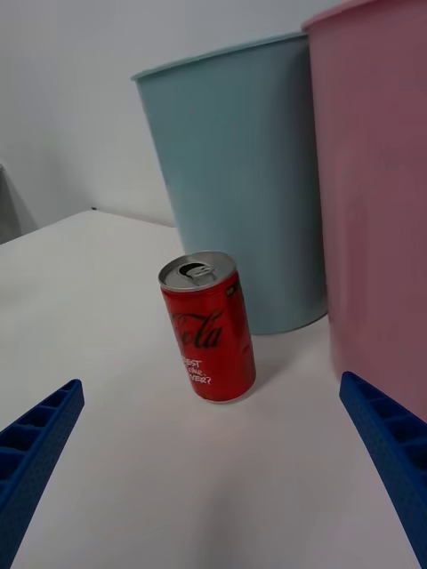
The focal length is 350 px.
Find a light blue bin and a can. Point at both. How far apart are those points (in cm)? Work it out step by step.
Light blue bin: pixel (240, 178), depth: about 24.5 cm
Can: pixel (207, 325), depth: about 22.0 cm
Offset across the image: about 10.3 cm
Depth offset = 24.5 - 22.0 = 2.5 cm
Straight-line distance = sqrt(offset across the image^2 + depth offset^2) = sqrt(10.3^2 + 2.5^2) = 10.6 cm
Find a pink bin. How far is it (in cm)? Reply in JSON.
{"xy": [379, 196], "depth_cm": 15.7}
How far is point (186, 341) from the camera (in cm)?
23.2
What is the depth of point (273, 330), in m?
0.315
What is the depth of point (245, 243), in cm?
27.3
